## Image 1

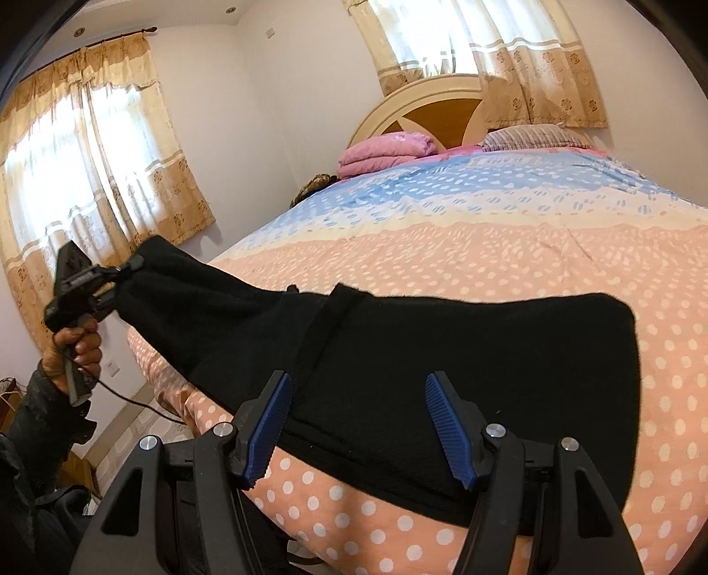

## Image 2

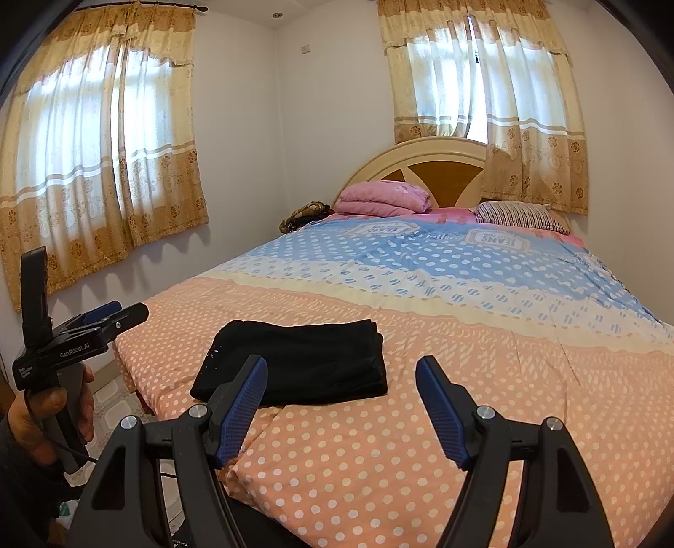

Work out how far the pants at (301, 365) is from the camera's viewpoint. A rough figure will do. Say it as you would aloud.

Thirty-seven centimetres

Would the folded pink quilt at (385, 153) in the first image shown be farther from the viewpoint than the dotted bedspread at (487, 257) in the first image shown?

Yes

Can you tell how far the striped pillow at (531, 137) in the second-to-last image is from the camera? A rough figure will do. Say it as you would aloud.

One hundred two centimetres

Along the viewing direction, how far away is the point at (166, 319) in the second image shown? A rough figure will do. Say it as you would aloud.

Fifty-eight centimetres

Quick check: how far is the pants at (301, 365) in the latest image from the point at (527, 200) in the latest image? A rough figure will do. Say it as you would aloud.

One hundred eighty centimetres

